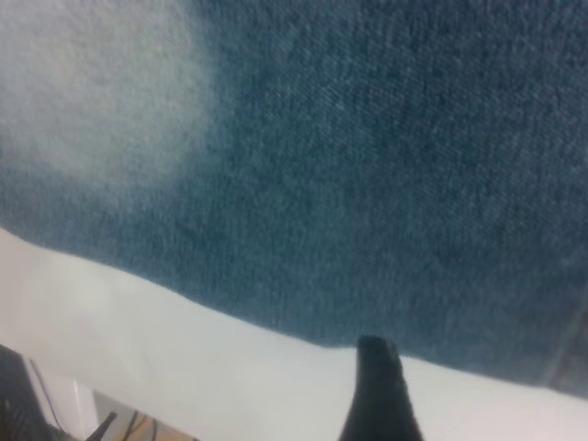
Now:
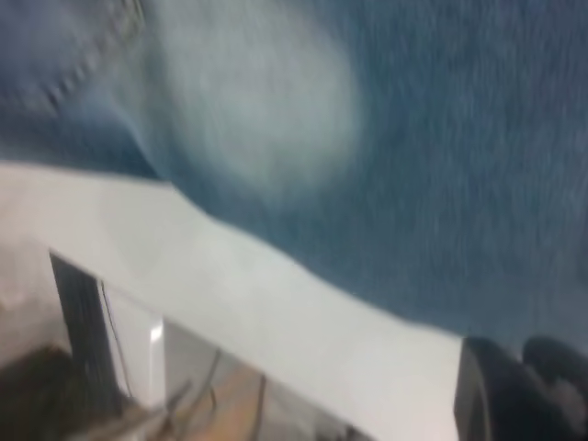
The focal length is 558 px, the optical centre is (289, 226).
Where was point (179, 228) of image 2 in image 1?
[42, 255]
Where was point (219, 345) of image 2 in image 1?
[112, 388]
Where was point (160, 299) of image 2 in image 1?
[36, 340]
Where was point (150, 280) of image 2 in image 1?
[21, 320]
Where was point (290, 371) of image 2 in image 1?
[197, 409]
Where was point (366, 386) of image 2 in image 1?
[283, 417]
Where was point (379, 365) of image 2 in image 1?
[295, 392]
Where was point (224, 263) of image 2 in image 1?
[101, 291]
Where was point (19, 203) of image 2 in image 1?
out of view
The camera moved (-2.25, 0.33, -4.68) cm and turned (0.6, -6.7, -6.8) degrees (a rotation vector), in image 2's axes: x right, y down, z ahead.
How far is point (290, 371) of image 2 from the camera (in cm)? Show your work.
Match in image 1: (197, 409)
Lens distortion: small
Corrected for the turn = (197, 409) rotated by (-0.6, 6.7, 6.8) degrees = (242, 405)
Parallax in x = 242 - 290 = -48 px
Pixels from centre = 242 - 289 = -47 px
Depth = (focal length * move right - pixels from centre * move ahead) / parallax = (558 * (-2.25) - (-47) * (-4.68)) / (-48) = (-1255.5 - 219.96) / (-48) = -1475.46 / (-48) = 30.7 cm
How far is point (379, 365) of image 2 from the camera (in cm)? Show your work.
Match in image 1: (295, 392)
Lens distortion: small
Corrected for the turn = (295, 392) rotated by (-0.6, 6.7, 6.8) degrees = (340, 403)
Parallax in x = 340 - 379 = -39 px
Pixels from centre = 340 - 289 = 51 px
Depth = (focal length * move right - pixels from centre * move ahead) / parallax = (558 * (-2.25) - 51 * (-4.68)) / (-39) = (-1255.5 - (-238.68)) / (-39) = -1016.82 / (-39) = 26.1 cm
